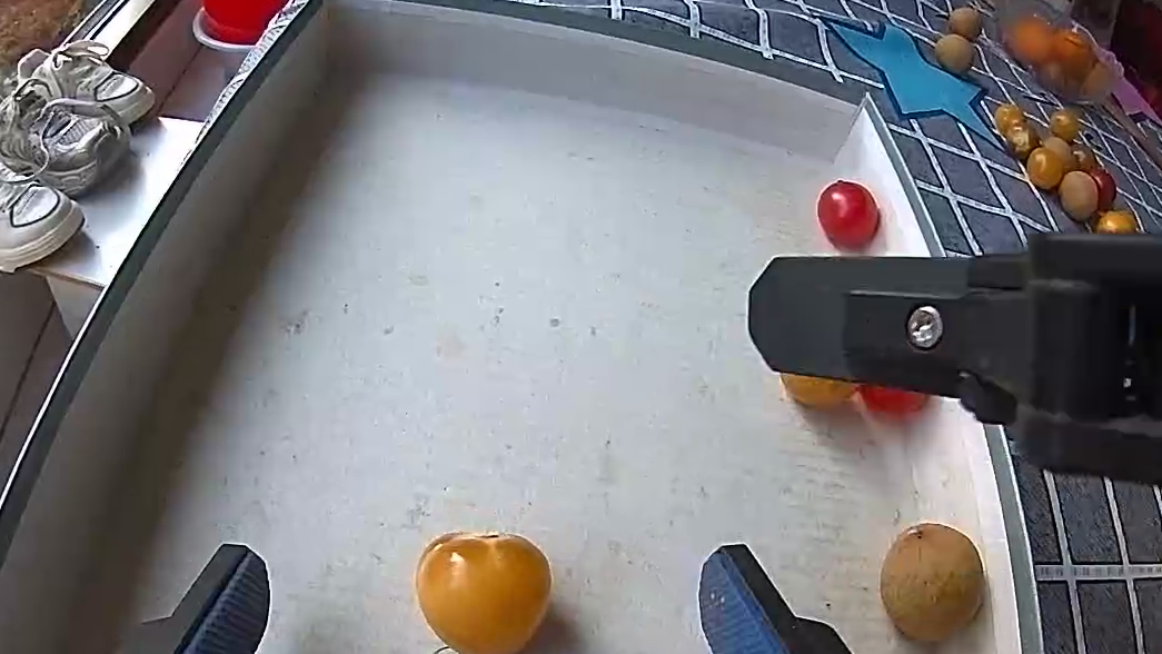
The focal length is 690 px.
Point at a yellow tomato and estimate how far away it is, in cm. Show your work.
Location: (484, 593)
Edges: (415, 597), (550, 597)
Size in pixels = 550 − 415 = 135 px
Physical size ≈ 2.4 cm
Distance = focal length × physical size ÷ size in pixels = 690 × 2.4 ÷ 135 = 12.3 cm
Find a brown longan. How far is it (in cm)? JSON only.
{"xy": [931, 582], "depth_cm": 12.1}
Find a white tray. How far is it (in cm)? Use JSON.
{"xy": [589, 79], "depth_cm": 23.4}
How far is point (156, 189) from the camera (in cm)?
70.7
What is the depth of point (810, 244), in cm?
20.8
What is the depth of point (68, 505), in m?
0.118
